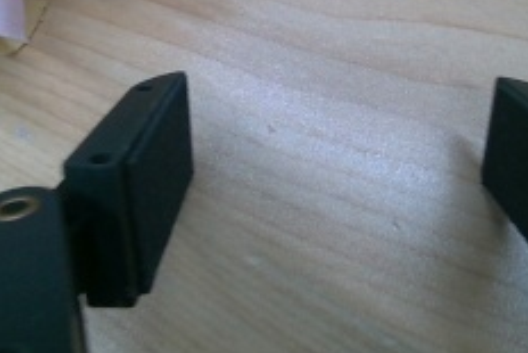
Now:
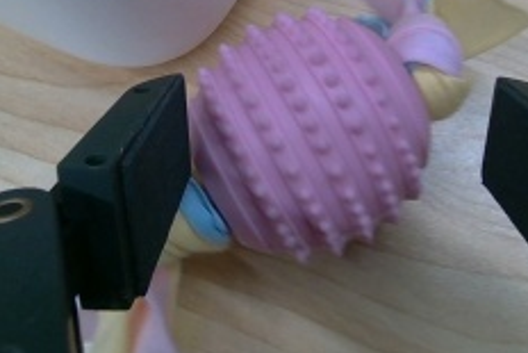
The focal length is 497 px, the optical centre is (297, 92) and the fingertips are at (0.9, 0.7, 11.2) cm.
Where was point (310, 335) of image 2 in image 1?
[156, 13]
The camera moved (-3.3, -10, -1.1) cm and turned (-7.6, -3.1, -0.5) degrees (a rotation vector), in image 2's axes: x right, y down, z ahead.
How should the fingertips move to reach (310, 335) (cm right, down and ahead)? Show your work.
Match in image 1: (156, 13)
Lens distortion: small
Corrected for the turn = (156, 13) rotated by (7.6, 3.1, 0.5) degrees = (182, -56)
Disparity in y = -56 - 335 = -391 px
Pixels from centre = -56 - 92 = -148 px
Depth = (focal length * move down - pixels from centre * move ahead) / disparity = (497 * (-10) - (-148) * (-1.1)) / (-391) = (-4970 - 162.8) / (-391) = -5132.8 / (-391) = 13.1 cm
Right of the camera = (x - centre x) * depth / focal length = (310 - 297) * 13.1 / 497 = 0.3 cm
Down from the camera = (y - centre y) * depth / focal length = (335 - 92) * 13.1 / 497 = 6.4 cm
Offset = (right, down, depth) - fingertips = (0.3, 6.4, 13.1) - (0.9, 0.7, 11.2) = (-0.6, 5.7, 1.9) cm
Between the fingers? no
